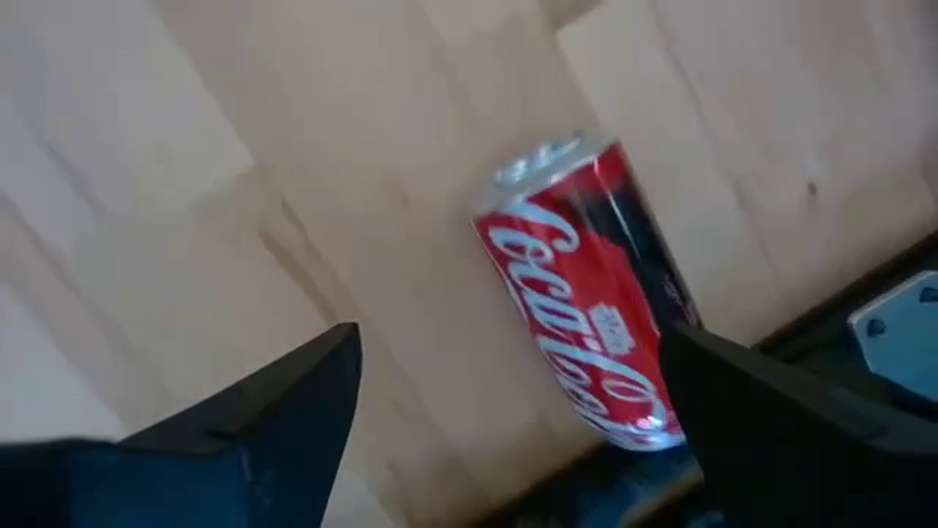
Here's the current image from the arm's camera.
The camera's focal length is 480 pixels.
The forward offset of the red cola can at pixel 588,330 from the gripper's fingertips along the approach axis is 64 mm.
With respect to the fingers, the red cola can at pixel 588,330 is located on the right.
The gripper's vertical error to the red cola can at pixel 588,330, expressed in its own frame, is 30 mm down.
